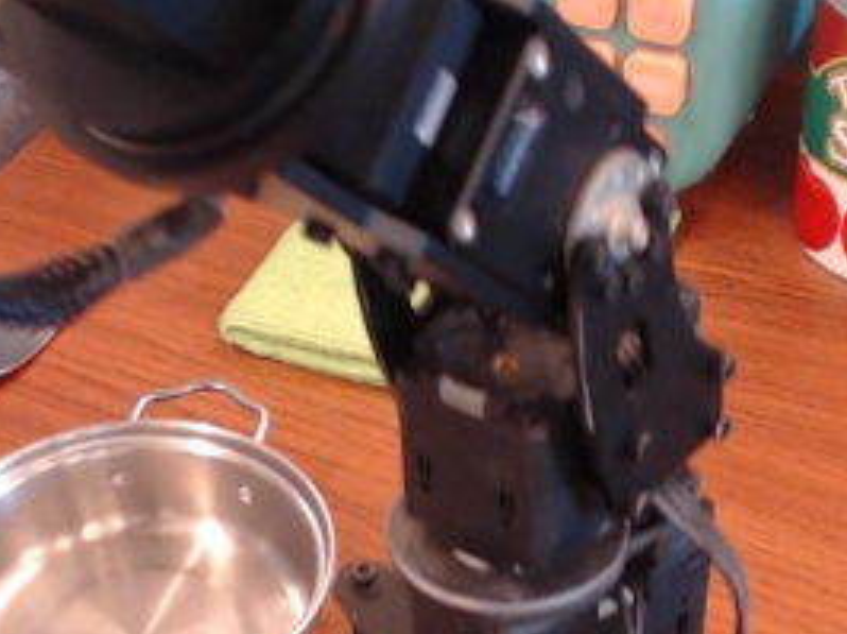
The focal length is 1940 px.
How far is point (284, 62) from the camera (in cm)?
19.0
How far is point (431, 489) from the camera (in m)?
0.305
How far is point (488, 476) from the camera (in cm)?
29.5
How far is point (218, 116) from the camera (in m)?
0.195
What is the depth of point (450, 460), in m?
0.298
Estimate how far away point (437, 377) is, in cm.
29.0
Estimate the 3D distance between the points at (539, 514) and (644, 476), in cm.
1.8
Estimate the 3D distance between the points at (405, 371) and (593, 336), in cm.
3.9
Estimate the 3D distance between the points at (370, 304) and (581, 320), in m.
0.041
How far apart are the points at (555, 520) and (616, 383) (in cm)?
2.9
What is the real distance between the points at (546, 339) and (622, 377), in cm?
2.3
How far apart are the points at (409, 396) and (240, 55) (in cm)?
11.1
